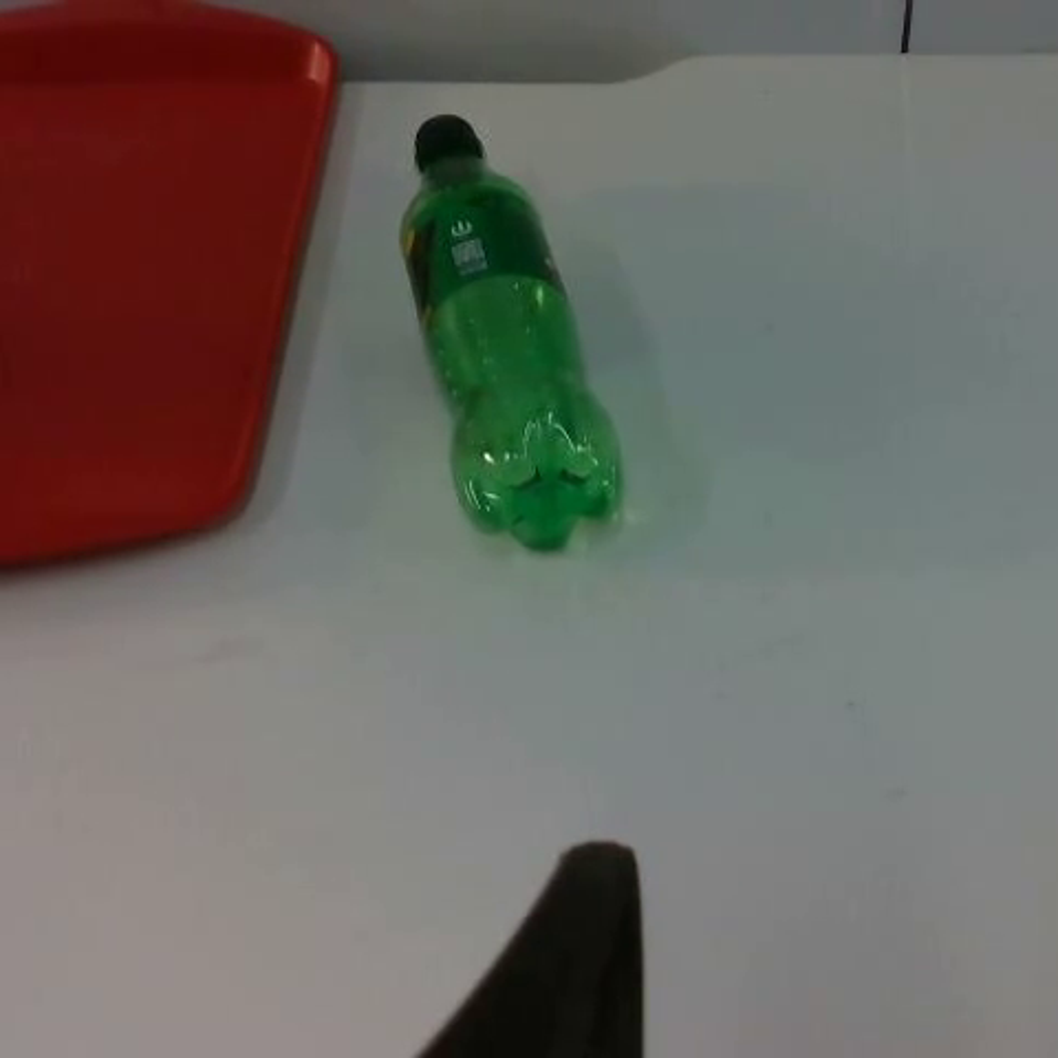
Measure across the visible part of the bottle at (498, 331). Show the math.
True span ≈ 5.6 cm
Edges: (430, 354), (568, 308)
Span in the image = √((568 - 430)² + (354 - 308)²) = 145 px
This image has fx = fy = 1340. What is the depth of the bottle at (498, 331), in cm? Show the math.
Distance = focal length · true span / span in the image = 1340 · 5.6 / 145 = 51.8 cm
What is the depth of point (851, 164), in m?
0.661
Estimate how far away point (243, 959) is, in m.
0.404
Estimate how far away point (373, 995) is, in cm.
39.6
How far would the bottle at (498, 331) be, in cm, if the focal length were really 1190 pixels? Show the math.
Distance = focal length · true span / span in the image = 1190 · 5.6 / 145 = 46.0 cm
